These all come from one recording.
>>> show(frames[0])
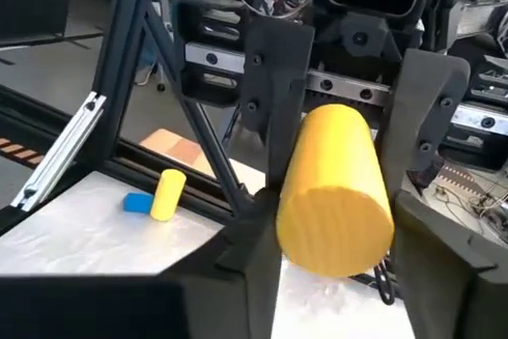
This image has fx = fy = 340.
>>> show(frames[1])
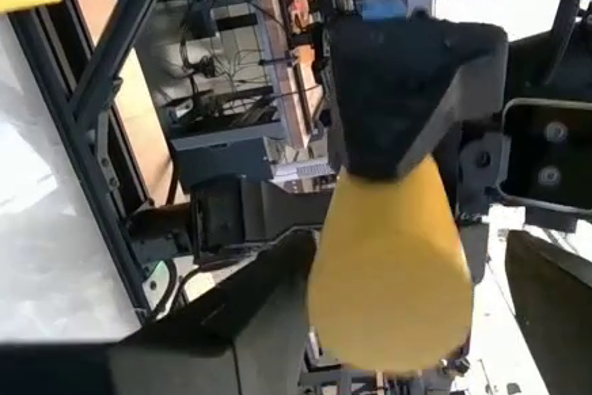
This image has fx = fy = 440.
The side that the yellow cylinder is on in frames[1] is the right.
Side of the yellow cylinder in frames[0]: right.
